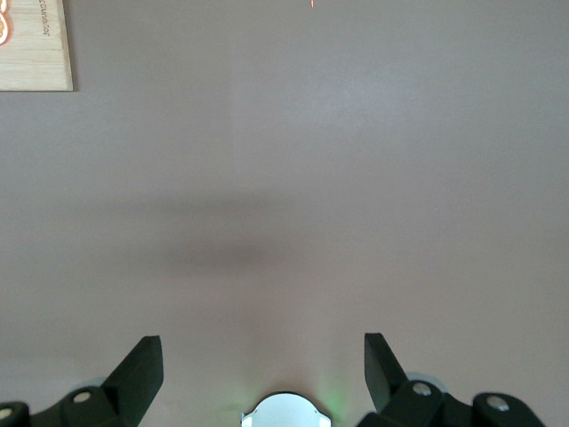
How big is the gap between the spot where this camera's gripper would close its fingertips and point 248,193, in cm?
48.2

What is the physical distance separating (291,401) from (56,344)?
504mm

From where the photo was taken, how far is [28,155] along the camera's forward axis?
63.0 centimetres

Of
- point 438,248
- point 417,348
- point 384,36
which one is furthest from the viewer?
point 417,348

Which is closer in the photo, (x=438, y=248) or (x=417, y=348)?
(x=438, y=248)

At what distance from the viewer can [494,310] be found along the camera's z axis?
0.66 metres

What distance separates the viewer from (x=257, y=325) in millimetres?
688

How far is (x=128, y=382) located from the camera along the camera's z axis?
11.8 cm

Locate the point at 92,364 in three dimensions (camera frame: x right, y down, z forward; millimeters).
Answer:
(-412, 316, 721)

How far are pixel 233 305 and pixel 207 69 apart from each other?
0.44 meters

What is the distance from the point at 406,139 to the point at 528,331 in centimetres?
45.3

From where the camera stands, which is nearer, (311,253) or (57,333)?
(311,253)

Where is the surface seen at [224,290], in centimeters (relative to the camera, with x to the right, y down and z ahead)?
(-12.2, 14.8, 67.5)

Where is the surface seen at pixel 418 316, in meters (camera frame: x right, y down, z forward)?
(0.258, 0.199, 0.672)

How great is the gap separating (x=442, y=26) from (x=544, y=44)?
0.558 ft

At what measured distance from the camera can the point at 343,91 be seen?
0.59m

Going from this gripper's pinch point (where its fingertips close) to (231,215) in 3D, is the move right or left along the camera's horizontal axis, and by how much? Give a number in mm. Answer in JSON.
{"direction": "left", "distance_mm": 92}

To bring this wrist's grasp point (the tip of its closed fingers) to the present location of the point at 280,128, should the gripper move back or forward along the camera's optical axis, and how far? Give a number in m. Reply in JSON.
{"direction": "forward", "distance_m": 0.441}

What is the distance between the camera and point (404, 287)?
66.0 centimetres

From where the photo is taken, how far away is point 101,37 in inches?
22.92

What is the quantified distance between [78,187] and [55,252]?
14.3 centimetres

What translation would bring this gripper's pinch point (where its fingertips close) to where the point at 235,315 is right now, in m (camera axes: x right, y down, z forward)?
(-0.092, 0.141, 0.522)

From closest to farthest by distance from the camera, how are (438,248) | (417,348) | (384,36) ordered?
(384,36), (438,248), (417,348)

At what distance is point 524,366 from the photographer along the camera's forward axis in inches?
27.00

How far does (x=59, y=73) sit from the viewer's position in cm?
59.1

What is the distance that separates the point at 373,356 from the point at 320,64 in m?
0.54
